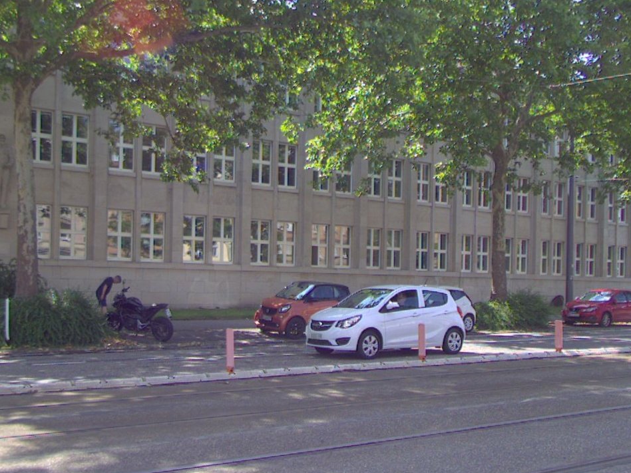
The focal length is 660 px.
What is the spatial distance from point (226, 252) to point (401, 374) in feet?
66.3

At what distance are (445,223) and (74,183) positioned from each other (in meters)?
20.2

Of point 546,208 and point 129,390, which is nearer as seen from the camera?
point 129,390

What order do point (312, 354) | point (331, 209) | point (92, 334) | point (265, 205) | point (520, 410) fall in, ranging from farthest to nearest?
point (331, 209) > point (265, 205) > point (92, 334) > point (312, 354) > point (520, 410)

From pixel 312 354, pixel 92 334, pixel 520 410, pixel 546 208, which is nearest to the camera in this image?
pixel 520 410

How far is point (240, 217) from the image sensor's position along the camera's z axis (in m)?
29.0

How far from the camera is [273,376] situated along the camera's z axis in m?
9.99

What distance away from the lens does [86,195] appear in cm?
2525

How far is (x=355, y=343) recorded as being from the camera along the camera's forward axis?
1307 centimetres

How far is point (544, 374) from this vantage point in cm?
1092

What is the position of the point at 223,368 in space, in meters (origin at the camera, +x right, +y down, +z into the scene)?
(-1.42, 1.95, 9.93)

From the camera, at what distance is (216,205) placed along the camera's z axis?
28.6 meters

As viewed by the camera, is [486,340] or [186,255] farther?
[186,255]

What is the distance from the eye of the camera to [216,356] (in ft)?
40.4

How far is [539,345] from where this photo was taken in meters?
15.8

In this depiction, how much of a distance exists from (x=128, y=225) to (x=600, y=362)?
19034 millimetres

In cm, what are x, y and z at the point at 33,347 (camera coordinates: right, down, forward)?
(-618, 233, 1374)

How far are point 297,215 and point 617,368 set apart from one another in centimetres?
2025

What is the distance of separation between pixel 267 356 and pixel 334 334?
1498 mm

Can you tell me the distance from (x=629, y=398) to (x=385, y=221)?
2538 centimetres

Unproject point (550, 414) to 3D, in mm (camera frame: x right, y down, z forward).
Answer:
(2713, 1998, 7857)

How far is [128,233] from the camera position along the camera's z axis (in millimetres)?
26380

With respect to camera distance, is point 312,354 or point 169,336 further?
point 169,336
